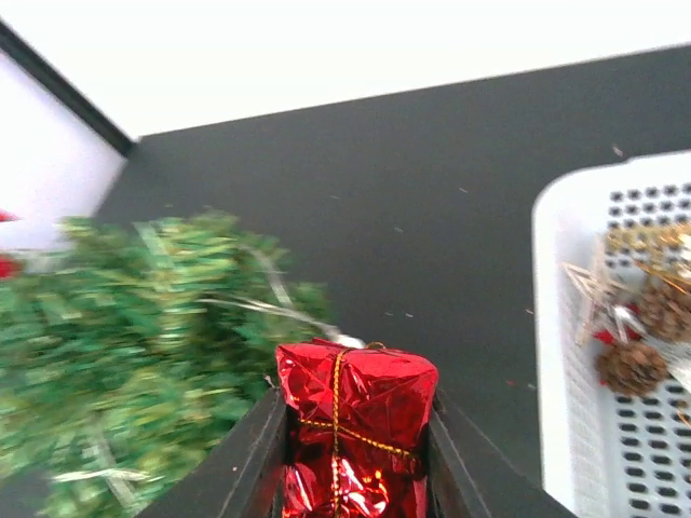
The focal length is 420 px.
Is the spot at (588, 23) or is the shiny red gift-box ornament seen at (361, 394) the farther one from the camera?
Answer:
spot at (588, 23)
does the spot at (91, 125) exceed 1.3 m in distance from the camera
Answer:
No
Kindly provide the distance between the spot at (91, 125) and the shiny red gift-box ornament seen at (361, 394). Answer in meters. Leave out the unit.
Answer:
0.90
Is the camera closer to the spot at (466, 120) than to the spot at (593, 385)?
Answer:
No
